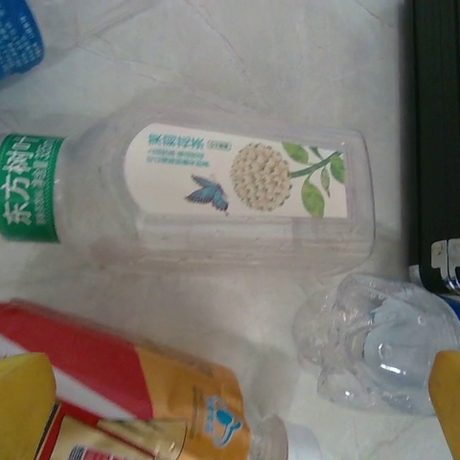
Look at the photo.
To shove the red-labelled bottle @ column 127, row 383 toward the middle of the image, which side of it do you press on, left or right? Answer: Left.
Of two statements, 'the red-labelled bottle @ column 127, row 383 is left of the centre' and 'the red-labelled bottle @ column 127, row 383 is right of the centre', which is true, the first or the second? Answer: The first.
